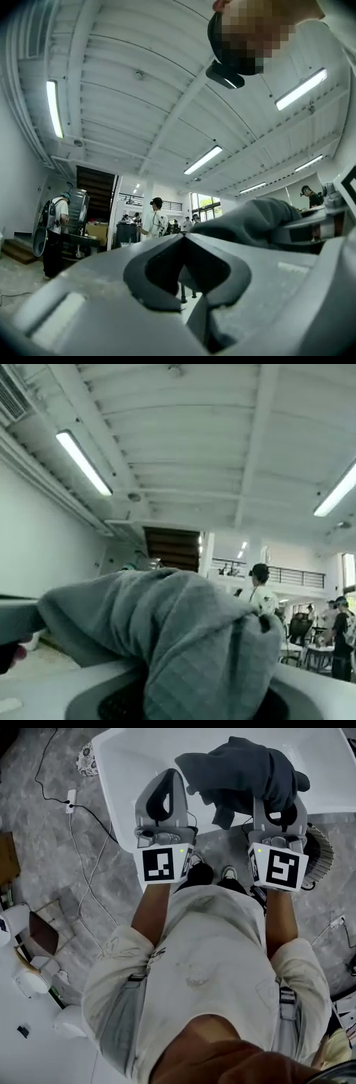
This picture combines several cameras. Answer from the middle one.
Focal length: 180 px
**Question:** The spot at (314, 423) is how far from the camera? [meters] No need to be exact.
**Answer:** approx. 1.23 m

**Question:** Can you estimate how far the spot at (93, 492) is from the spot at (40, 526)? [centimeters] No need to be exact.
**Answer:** approx. 112 cm

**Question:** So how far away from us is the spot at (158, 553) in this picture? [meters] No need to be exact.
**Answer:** approx. 4.13 m

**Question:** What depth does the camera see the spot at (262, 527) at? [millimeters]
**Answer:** approx. 2991 mm

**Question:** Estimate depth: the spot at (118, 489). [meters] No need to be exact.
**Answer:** approx. 2.73 m

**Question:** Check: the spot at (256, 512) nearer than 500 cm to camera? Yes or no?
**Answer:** yes

